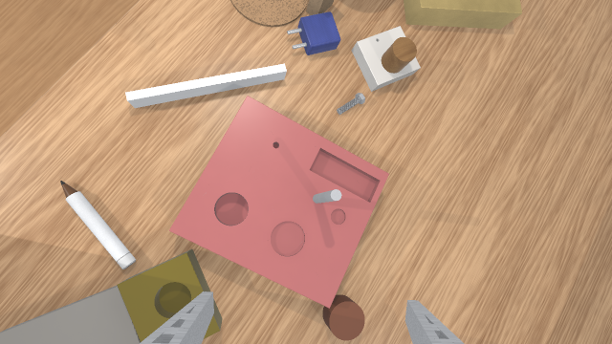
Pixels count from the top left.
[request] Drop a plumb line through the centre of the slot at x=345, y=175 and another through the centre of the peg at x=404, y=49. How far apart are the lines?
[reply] 16.1 centimetres
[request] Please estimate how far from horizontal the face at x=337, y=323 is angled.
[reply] 0°
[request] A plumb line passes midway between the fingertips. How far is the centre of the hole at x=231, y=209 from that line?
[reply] 5.4 centimetres
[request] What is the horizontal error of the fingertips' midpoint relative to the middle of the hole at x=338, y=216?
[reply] 7.8 centimetres
